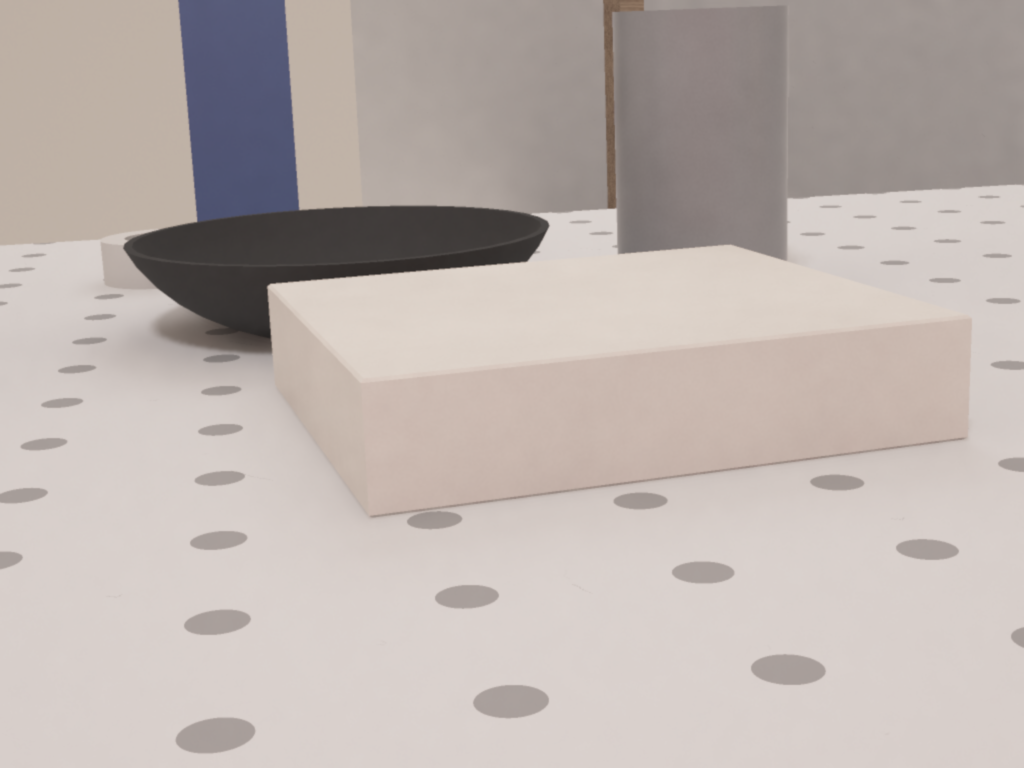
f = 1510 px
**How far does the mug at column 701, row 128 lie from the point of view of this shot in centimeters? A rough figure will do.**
~54 cm

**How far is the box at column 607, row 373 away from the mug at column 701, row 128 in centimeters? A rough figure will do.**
~22 cm

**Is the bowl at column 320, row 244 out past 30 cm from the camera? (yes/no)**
yes

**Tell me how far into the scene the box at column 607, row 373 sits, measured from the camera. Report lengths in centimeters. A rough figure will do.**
~34 cm

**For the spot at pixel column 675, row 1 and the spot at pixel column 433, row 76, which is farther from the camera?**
the spot at pixel column 433, row 76

